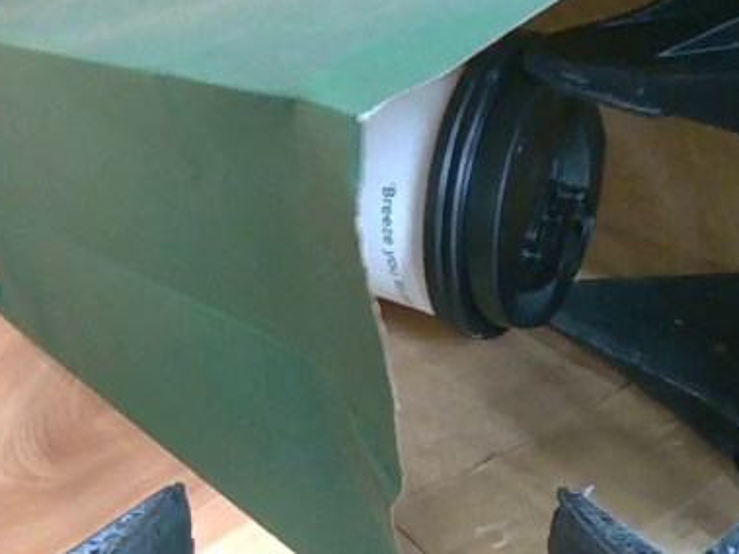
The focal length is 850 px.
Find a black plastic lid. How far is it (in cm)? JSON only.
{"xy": [515, 174], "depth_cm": 21.8}
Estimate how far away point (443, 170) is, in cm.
21.3
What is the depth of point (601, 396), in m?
0.257
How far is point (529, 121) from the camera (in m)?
0.215
